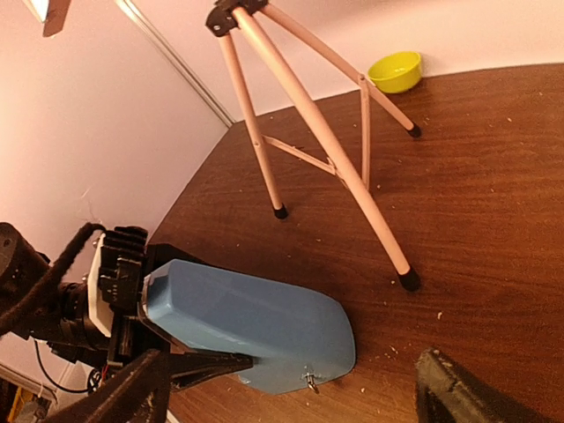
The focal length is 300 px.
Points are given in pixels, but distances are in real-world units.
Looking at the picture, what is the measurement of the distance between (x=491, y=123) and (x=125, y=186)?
2.719 feet

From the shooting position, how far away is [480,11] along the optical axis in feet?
1.203

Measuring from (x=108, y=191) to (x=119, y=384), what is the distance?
2.528 ft

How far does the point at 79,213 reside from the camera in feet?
2.127

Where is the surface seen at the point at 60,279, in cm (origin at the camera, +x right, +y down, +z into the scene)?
(-17.7, 5.5, 18.3)

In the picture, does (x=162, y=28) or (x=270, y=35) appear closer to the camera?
(x=270, y=35)

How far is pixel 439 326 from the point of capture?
0.246 m

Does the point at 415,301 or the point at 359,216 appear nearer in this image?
the point at 415,301

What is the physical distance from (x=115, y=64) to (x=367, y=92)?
73.3 centimetres

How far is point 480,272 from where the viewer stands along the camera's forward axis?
25.2cm

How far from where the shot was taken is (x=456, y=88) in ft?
1.444

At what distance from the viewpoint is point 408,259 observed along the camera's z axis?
1.026 feet

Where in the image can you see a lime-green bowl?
[395, 70]

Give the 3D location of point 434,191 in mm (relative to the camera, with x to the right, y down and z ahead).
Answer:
(187, -23, 347)

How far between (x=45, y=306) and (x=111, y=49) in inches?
31.27

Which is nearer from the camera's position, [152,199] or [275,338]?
[275,338]

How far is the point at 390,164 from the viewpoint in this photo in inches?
16.58

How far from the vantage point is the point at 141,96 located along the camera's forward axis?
754 millimetres

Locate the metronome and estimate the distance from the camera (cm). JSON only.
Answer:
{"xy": [247, 322], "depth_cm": 20.7}
